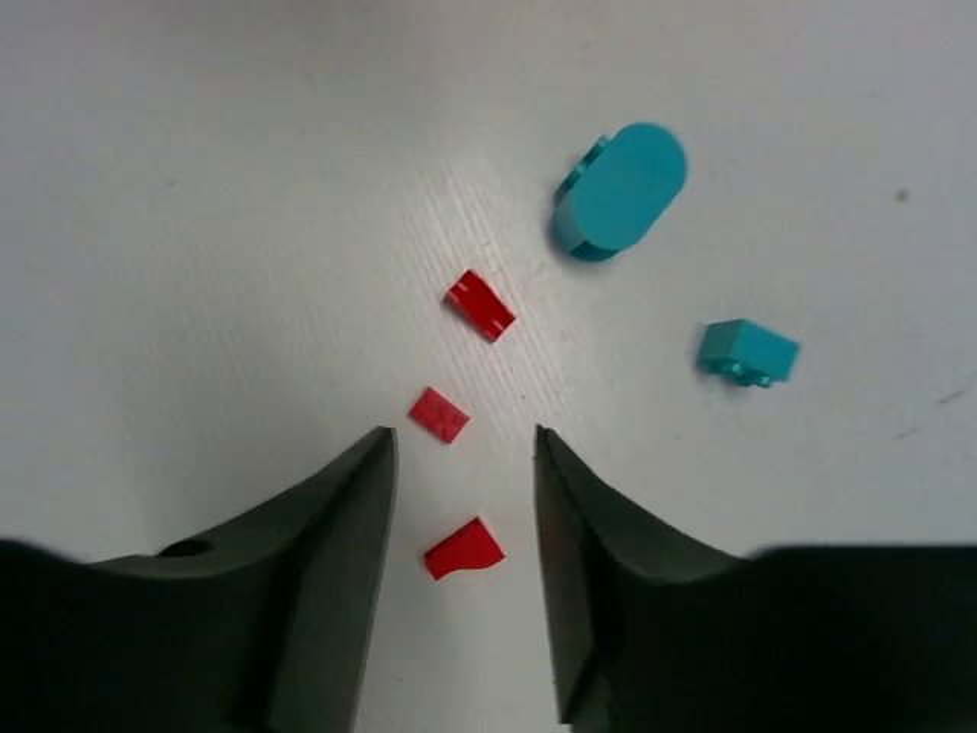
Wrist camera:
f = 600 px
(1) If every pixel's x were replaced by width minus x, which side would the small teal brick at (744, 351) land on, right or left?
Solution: Left
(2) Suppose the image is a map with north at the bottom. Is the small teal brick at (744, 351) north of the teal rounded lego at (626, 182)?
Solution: Yes
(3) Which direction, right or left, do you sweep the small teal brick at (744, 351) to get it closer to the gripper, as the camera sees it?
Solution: Left
